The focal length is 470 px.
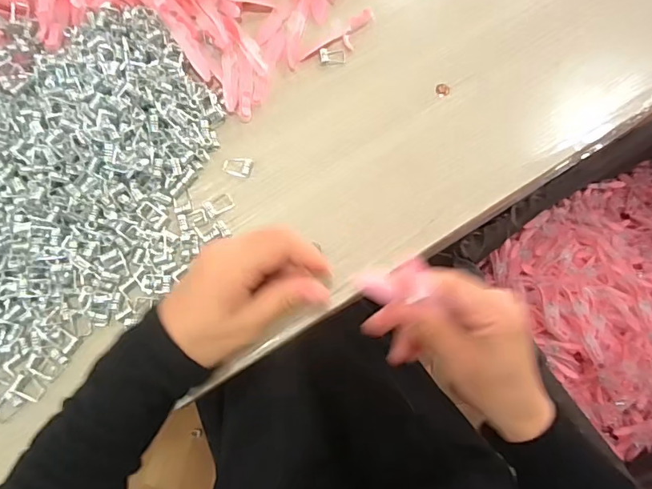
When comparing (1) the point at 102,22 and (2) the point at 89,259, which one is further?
(1) the point at 102,22

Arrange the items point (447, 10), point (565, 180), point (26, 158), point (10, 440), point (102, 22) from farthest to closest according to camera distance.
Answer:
point (565, 180), point (447, 10), point (102, 22), point (26, 158), point (10, 440)

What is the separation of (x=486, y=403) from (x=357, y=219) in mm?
164

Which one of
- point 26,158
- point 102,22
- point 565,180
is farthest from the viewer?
point 565,180

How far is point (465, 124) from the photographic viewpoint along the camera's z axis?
1.319 feet

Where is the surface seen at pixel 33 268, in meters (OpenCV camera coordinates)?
(-0.221, 0.018, 0.346)

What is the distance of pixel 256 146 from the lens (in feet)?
1.301

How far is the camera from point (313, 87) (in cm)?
41.1

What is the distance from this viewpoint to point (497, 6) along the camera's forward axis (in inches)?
17.58

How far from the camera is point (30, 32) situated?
39.3 cm

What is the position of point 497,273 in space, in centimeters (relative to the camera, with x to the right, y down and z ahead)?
(29.4, 5.0, 81.8)

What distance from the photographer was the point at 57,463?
0.857 feet

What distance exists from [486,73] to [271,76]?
186 millimetres

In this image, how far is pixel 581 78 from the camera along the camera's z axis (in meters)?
0.422

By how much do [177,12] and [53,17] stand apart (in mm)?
102

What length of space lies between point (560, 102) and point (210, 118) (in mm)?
298

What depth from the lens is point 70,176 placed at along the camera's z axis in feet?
1.173

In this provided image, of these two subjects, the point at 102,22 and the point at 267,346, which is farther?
the point at 102,22

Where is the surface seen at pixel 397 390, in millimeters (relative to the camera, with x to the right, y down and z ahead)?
(81, 165, 532)

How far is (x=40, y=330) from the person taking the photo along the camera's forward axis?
340 millimetres

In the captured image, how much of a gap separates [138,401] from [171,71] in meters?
0.267

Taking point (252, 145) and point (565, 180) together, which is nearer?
point (252, 145)

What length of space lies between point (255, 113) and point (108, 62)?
12.4 cm
